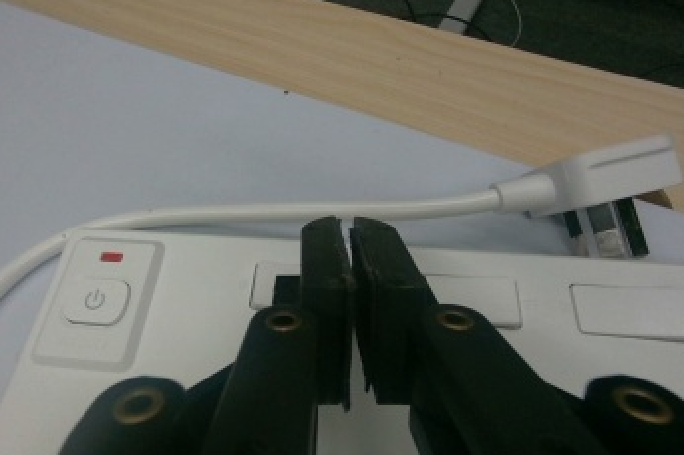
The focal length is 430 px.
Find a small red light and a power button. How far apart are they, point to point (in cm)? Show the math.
Small red light: pixel (110, 257), depth ≈ 12.9 cm
Power button: pixel (92, 297), depth ≈ 12.3 cm
Gap in the image plane ≈ 1.1 cm
Depth gap = 12.9 − 12.3 = 0.6 cm
Distance = √(gap in the image plane² + depth gap²) = √(1.1² + 0.6²) = 1.3 cm
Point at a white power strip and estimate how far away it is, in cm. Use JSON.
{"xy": [154, 295], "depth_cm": 12.4}
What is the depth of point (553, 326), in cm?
11.3
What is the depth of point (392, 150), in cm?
17.9
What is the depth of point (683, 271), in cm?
11.9
